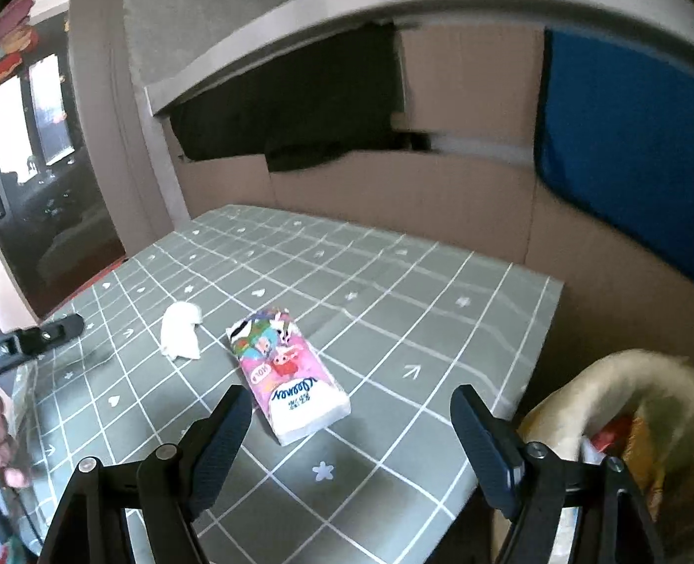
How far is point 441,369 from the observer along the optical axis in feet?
0.705

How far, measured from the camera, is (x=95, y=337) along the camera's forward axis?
0.954 feet

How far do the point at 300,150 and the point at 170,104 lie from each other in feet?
1.650

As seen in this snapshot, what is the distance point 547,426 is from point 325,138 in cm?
40.2

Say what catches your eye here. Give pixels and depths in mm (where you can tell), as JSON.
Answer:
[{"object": "blue board", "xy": [648, 158]}, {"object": "pale bag", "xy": [648, 445]}, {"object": "pink printed tissue pack", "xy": [288, 373], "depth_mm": 196}]

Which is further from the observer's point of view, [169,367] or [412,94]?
[412,94]

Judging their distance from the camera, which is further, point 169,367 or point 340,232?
point 340,232

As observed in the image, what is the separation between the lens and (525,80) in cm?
20.5

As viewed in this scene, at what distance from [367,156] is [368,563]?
0.410 meters

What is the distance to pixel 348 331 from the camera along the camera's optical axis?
0.860 feet

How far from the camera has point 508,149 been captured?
0.260 meters

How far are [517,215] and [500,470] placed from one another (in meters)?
0.295

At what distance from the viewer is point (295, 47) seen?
1.128 ft

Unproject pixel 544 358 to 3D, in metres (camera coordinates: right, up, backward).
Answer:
(0.268, -0.098, -0.340)

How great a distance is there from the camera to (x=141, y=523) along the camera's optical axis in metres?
0.118

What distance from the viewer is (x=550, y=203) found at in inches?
10.07

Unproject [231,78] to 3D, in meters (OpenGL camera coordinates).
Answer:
(-0.211, 0.380, -0.441)

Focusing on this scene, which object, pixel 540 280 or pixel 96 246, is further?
pixel 96 246
